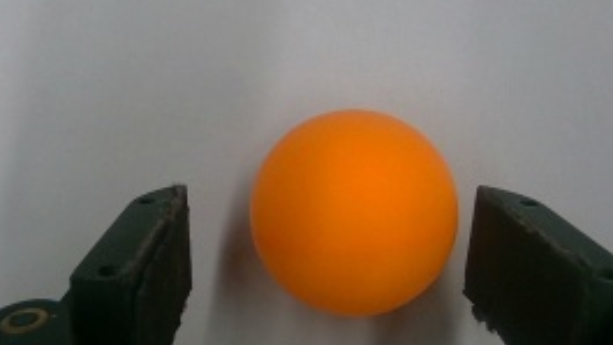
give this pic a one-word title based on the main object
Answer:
ball
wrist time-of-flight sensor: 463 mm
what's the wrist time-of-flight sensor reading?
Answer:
the wrist time-of-flight sensor reads 463 mm.
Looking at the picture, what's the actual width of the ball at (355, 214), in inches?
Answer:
~1.5 inches.
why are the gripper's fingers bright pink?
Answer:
they're not pink, they're dark
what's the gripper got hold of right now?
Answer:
nothing, there are gaps either side
